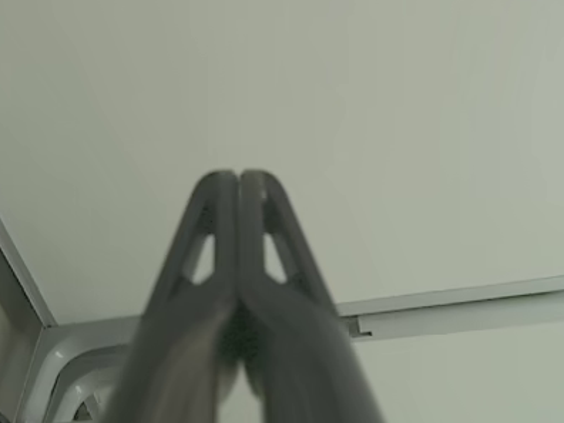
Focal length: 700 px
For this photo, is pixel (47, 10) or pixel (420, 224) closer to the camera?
Pixel (47, 10).

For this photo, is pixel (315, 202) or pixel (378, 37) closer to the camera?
Pixel (378, 37).

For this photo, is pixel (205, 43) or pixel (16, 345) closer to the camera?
Pixel (205, 43).

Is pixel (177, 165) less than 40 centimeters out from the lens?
No.

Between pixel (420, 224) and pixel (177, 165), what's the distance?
Roughly 30.4 centimeters.

